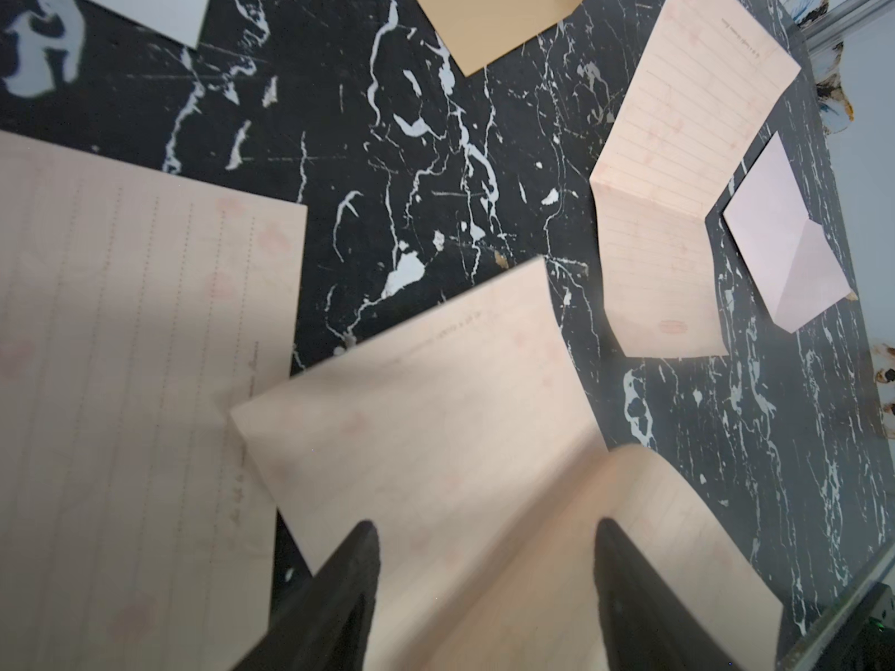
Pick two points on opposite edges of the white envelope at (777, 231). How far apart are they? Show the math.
Real size ~ 14.9 cm
Edge pixels: (749, 172), (817, 315)
Apparent size = sqrt((817 - 749)**2 + (315 - 172)**2) = 158 px
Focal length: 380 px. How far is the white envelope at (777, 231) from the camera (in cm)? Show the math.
Depth = focal length * real size / apparent size = 380 * 14.9 / 158 = 35.8 cm
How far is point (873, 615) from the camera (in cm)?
35.5
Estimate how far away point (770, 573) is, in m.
0.278
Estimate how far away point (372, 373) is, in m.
0.136
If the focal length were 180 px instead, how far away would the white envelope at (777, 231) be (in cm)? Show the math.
Depth = focal length * real size / apparent size = 180 * 14.9 / 158 = 17.0 cm
